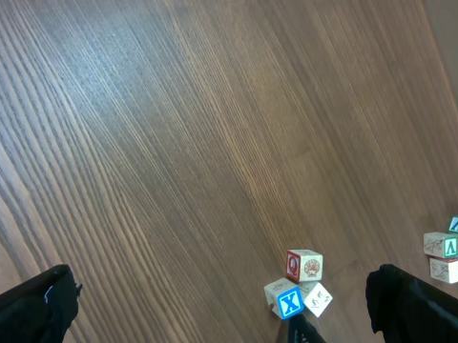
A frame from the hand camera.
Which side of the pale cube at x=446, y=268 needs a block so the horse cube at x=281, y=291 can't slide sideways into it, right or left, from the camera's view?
left
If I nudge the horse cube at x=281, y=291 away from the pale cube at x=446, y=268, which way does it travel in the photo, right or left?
left
